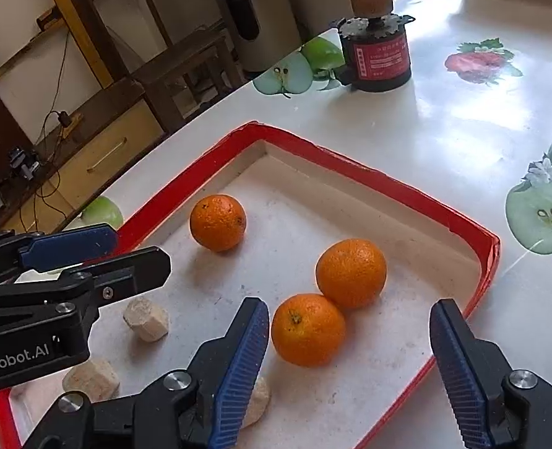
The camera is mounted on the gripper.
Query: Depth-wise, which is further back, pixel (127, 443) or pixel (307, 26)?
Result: Probably pixel (307, 26).
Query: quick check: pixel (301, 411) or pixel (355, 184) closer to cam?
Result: Pixel (301, 411) is nearer the lens.
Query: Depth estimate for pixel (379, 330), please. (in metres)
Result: Pixel (379, 330) sits about 0.181 metres away.
